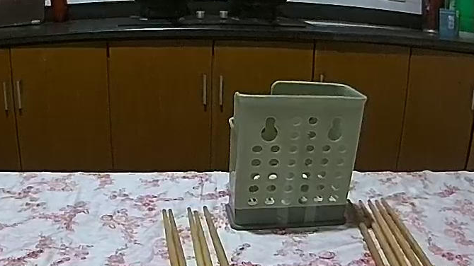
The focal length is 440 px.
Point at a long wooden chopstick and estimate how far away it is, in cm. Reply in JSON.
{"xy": [223, 262], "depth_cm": 39.0}
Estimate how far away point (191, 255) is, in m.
0.408
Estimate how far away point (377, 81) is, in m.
1.563
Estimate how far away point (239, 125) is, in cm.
41.2
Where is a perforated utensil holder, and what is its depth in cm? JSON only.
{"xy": [294, 141], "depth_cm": 41.8}
